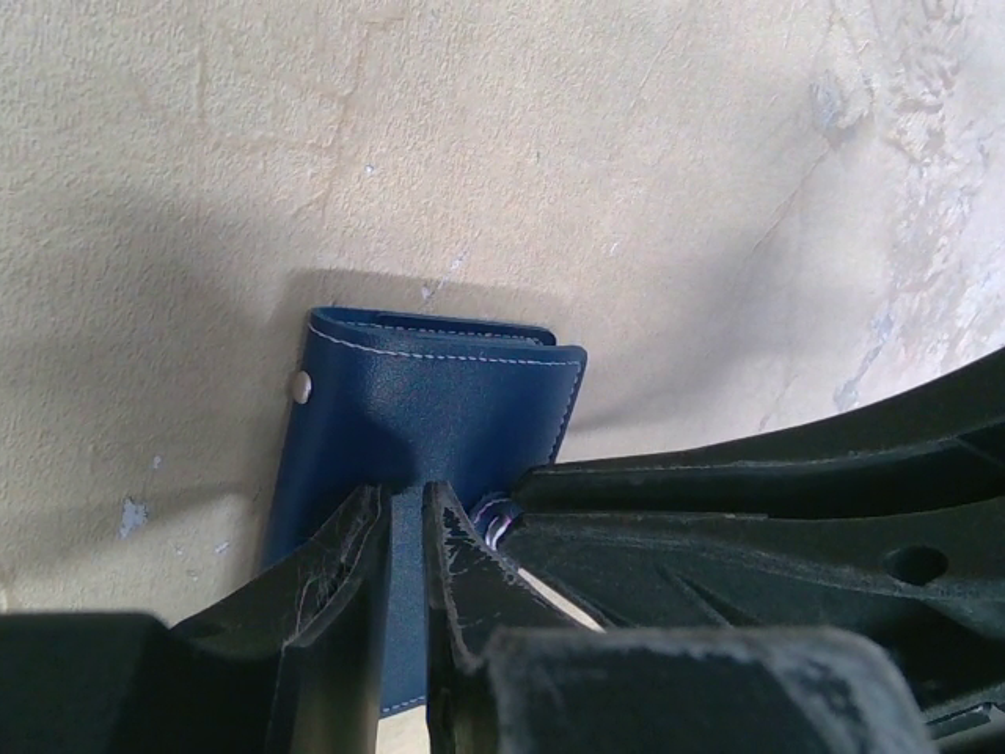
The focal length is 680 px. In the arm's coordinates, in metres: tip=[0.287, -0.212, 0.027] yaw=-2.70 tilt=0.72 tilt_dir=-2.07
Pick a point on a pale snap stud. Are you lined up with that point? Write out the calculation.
Pale snap stud: at (302, 382)
Where the gripper would land if it went straight down: (358, 457)
Gap right in the image ≈ -0.015 m
Gap up in the image ≈ 0.026 m
Image right, in the arm's axes = (cos(yaw), sin(yaw)) = (cos(-2.70), sin(-2.70)) = (-0.904, -0.427)
Image up, in the arm's axes = (-sin(yaw), cos(yaw)) = (0.427, -0.904)
Move = gap right · image right + gap up · image up = -0.015 · (-0.904, -0.427) + 0.026 · (0.427, -0.904) = (0.025, -0.017) m
Goal = tip + move = (0.287, -0.212) + (0.025, -0.017) = (0.312, -0.229) m
Length of the move = √(0.025² + (-0.017)²) = 0.030 m
Lined up (within 0.02 m)? 0.030 ≥ 0.02, so no
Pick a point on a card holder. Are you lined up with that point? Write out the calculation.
Card holder: at (440, 412)
Where the gripper would land if it went straight down: (358, 457)
Gap right in the image ≈ 0.013 m
Gap up in the image ≈ 0.015 m
Image right, in the arm's axes = (cos(yaw), sin(yaw)) = (cos(-2.70), sin(-2.70)) = (-0.904, -0.427)
Image up, in the arm's axes = (-sin(yaw), cos(yaw)) = (0.427, -0.904)
Move = gap right · image right + gap up · image up = 0.013 · (-0.904, -0.427) + 0.015 · (0.427, -0.904) = (-0.005, -0.019) m
Goal = tip + move = (0.287, -0.212) + (-0.005, -0.019) = (0.282, -0.231) m
Length of the move = √((-0.005)² + (-0.019)²) = 0.01965 m
Lined up (within 0.02 m)? 0.01965 < 0.02, so yes
